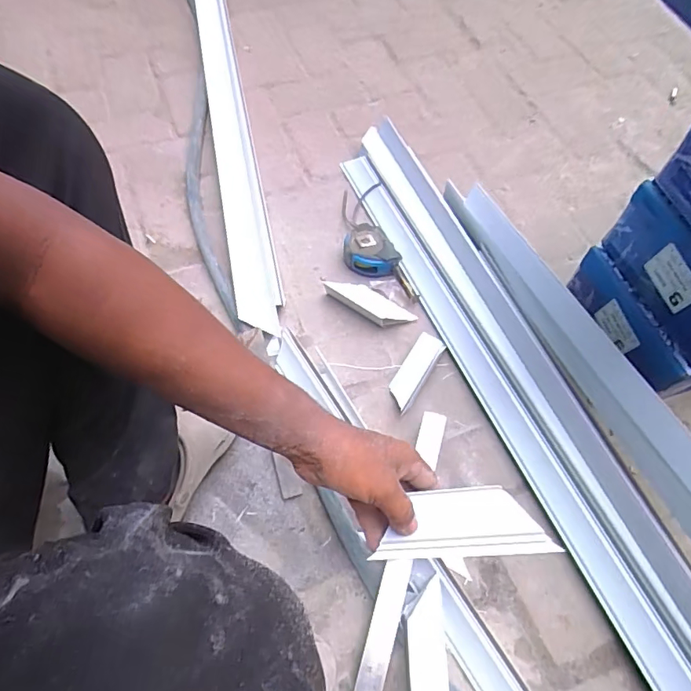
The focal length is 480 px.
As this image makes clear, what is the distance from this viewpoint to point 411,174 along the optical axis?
876mm

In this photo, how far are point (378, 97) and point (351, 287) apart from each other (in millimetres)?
534

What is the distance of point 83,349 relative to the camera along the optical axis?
13.07 inches

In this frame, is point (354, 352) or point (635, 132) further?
point (635, 132)

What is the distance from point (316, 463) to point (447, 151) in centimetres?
82.5

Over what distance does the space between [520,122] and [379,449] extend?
924 mm

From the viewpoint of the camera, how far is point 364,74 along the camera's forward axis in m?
1.113

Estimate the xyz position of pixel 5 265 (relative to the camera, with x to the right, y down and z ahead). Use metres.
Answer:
(-0.198, -0.047, 0.289)

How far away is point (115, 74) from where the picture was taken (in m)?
1.112

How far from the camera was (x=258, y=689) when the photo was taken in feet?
0.574

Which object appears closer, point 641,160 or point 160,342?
point 160,342

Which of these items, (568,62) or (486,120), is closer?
(486,120)

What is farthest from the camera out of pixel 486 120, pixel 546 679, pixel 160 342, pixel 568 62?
pixel 568 62

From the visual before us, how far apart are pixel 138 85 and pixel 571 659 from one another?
1.305m

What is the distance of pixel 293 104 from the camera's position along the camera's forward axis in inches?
41.00

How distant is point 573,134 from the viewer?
103.3 centimetres

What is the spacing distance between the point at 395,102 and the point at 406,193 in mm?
313

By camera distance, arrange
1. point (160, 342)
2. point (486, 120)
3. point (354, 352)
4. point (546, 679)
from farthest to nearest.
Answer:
point (486, 120), point (354, 352), point (546, 679), point (160, 342)

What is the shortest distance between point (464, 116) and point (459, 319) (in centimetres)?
50.0

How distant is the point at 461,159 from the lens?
1.012 metres

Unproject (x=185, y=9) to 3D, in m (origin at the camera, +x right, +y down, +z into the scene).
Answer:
(-0.402, -0.850, 1.241)

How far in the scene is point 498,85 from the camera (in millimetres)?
1096

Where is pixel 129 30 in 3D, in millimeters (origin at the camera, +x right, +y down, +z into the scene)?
(-530, -775, 1211)
